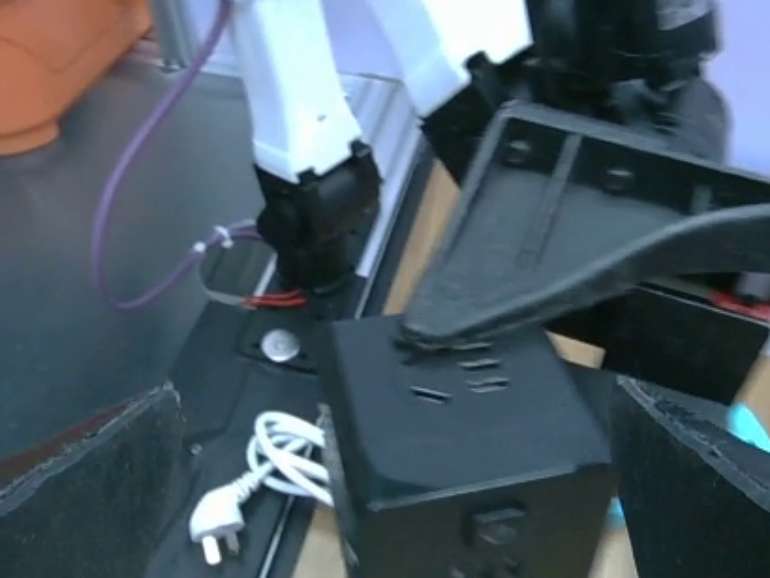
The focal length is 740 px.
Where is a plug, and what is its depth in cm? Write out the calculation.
Position in the image: (216, 522)
Edges: (211, 489), (221, 562)
Apparent size = √((221 − 211)² + (562 − 489)²) = 74 px
True size ≈ 5.0 cm
Depth = focal length × true size / apparent size = 740 × 5.0 / 74 = 50.0 cm
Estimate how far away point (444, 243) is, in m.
0.20
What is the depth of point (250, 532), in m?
0.51
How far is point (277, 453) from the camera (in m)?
0.51
